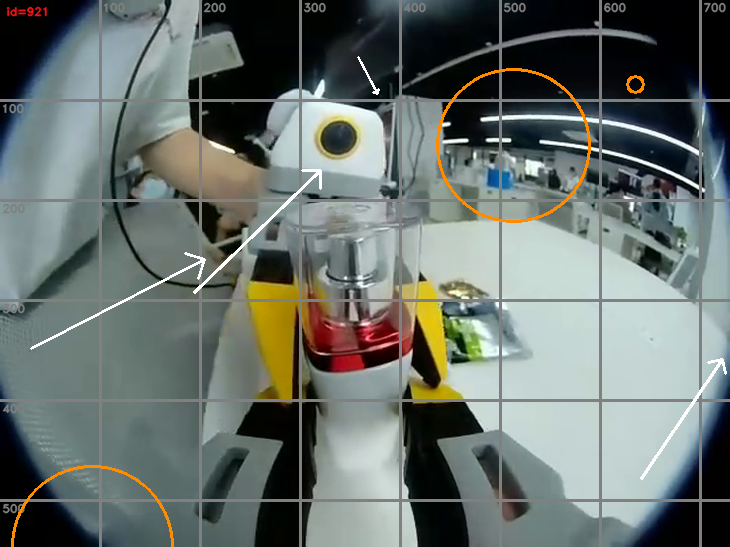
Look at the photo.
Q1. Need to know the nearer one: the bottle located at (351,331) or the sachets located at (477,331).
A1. the bottle

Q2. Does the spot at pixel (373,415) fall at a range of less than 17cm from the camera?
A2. yes

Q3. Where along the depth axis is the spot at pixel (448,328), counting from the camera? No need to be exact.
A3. 27cm

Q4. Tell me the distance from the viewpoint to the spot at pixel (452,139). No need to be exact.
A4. 461cm

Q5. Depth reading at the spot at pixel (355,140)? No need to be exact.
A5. 13cm

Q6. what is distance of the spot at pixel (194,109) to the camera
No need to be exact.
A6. 299cm

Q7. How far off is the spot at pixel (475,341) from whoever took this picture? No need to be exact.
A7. 24cm

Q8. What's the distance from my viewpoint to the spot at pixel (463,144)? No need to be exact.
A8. 452cm

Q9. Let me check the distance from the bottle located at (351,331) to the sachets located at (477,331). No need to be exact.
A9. 24cm

